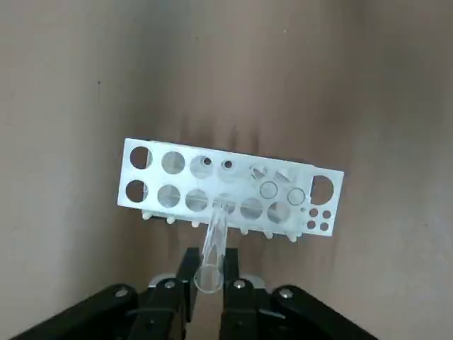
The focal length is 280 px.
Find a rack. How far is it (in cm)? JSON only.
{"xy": [161, 187], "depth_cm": 27.5}
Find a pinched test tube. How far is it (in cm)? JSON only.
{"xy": [214, 241], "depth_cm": 16.3}
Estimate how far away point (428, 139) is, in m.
0.369
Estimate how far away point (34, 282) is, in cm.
38.3
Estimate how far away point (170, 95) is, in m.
0.360
